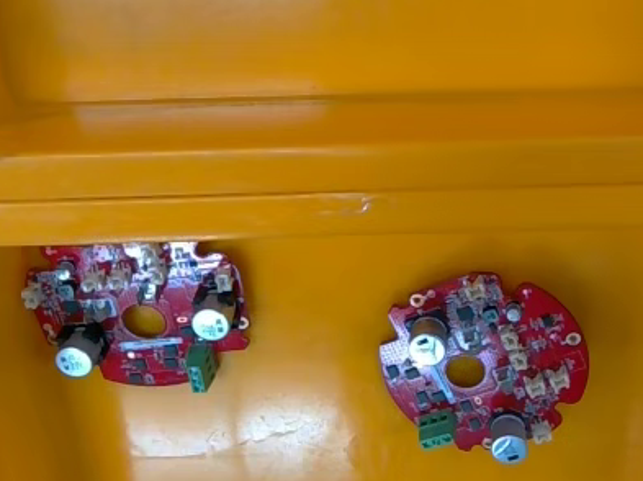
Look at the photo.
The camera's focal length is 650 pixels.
Prompt: Could you tell me how far apart the circuit board seen at (x=465, y=360) and the green connector seen at (x=429, y=429) really are?
Response: 1.4 inches.

Prompt: How wide does the green connector seen at (x=429, y=429) measure?
Response: 0.6 inches.

Prompt: Across, is the circuit board seen at (x=465, y=360) bigger than 1.4 inches? Answer yes or no.
Response: Yes.

Prompt: the depth at the green connector seen at (x=429, y=429)?
Response: 11.6 inches.

